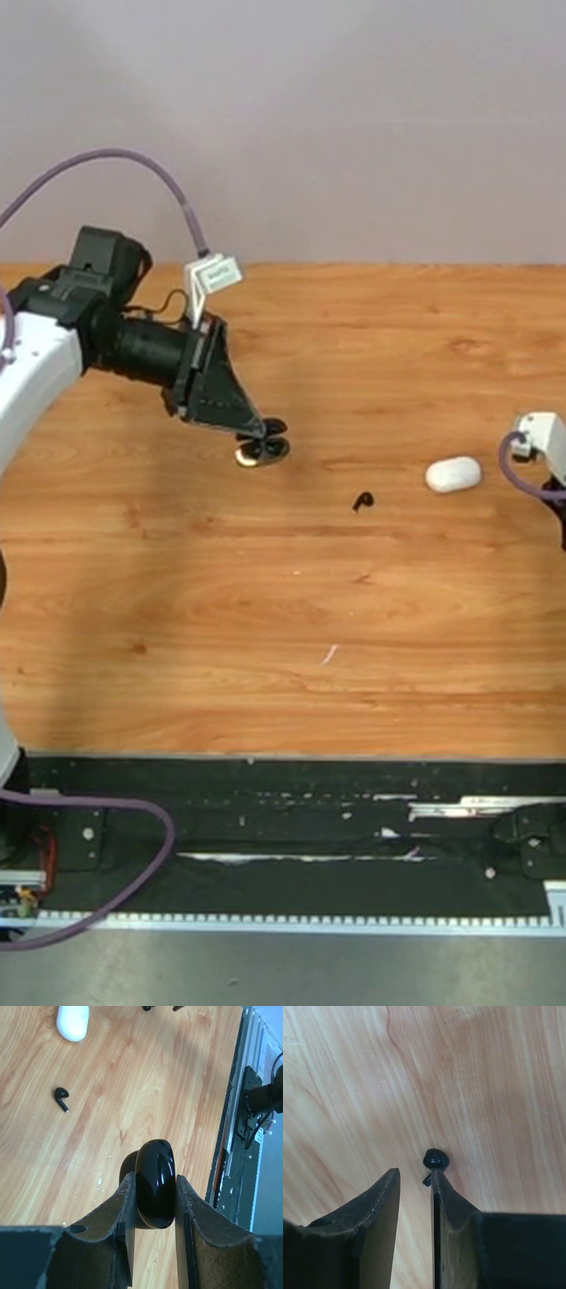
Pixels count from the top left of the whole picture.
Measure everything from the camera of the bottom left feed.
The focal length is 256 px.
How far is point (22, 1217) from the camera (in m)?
0.285
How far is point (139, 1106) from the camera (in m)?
0.414
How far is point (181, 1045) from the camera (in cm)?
50.2
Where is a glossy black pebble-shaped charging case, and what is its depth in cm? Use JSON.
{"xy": [155, 1194], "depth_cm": 13.4}
